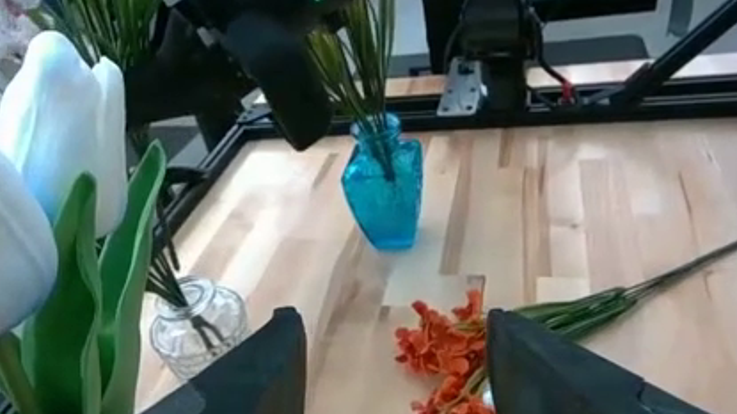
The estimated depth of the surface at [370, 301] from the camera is 525 millimeters.
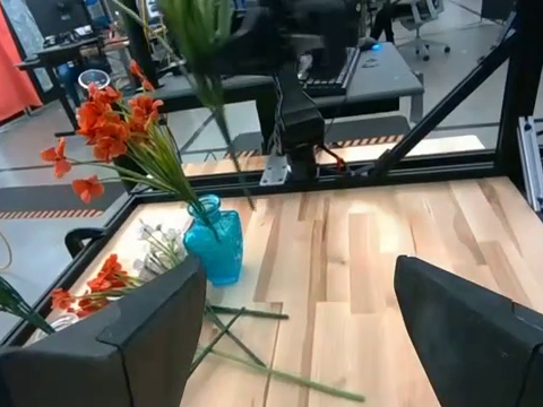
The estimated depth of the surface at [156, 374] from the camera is 71 millimeters.
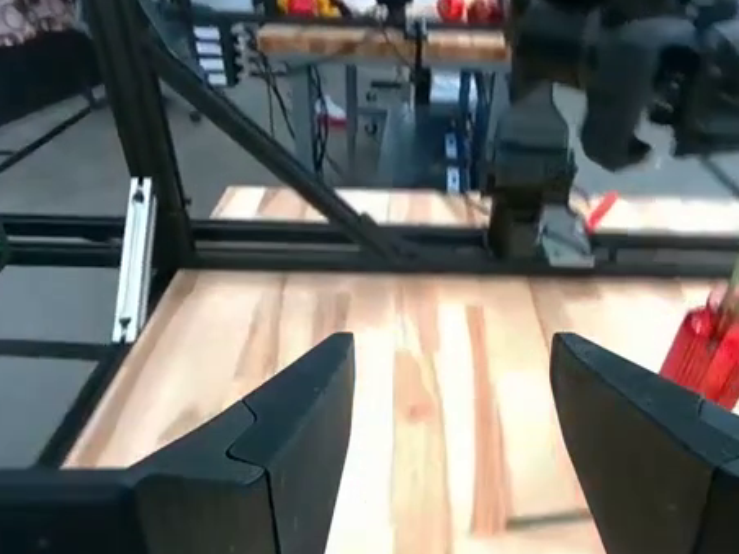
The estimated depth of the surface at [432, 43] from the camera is 1404 millimeters.
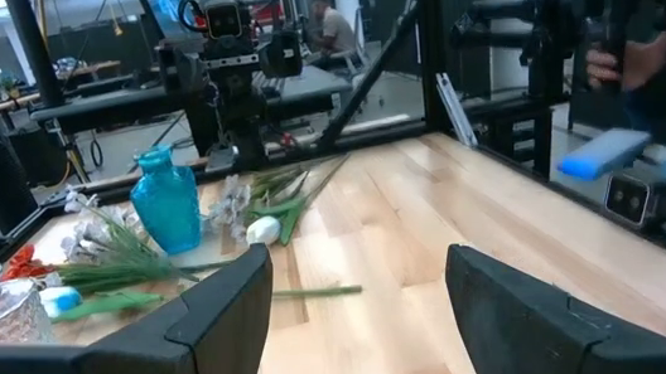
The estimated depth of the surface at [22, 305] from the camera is 331 millimeters.
